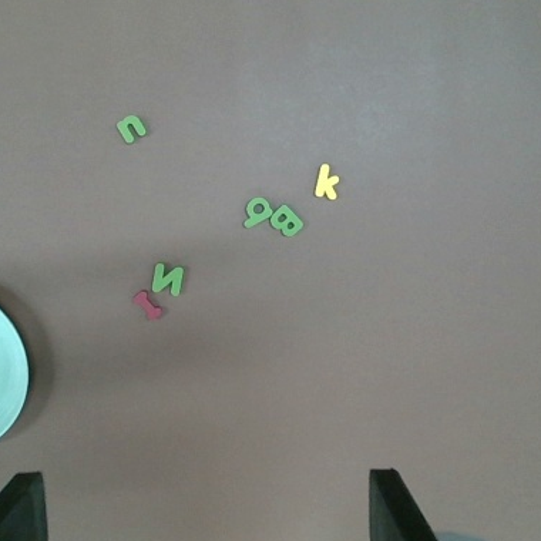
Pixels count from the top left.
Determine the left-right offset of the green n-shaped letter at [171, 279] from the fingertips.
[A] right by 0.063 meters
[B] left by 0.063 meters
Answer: B
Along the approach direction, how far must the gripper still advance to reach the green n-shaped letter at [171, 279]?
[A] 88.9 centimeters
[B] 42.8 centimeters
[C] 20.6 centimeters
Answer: B
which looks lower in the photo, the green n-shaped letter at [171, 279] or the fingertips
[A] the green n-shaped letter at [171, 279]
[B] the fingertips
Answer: B
